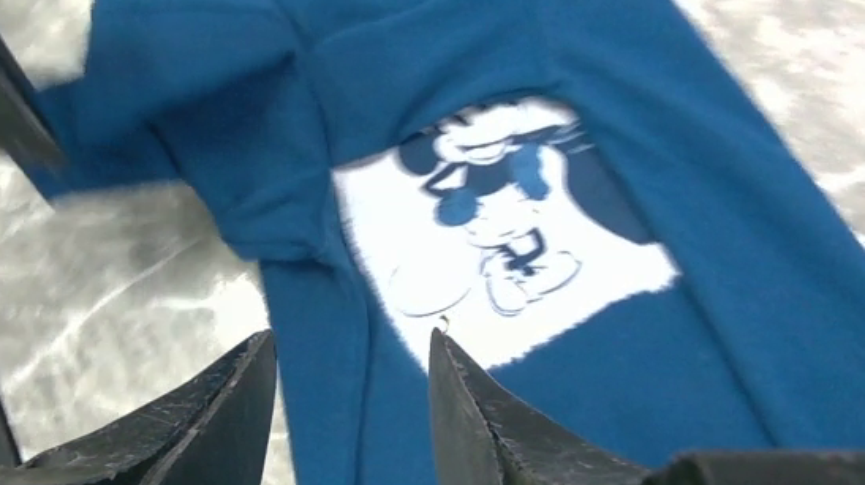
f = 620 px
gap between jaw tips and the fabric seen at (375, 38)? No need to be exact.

24 cm.

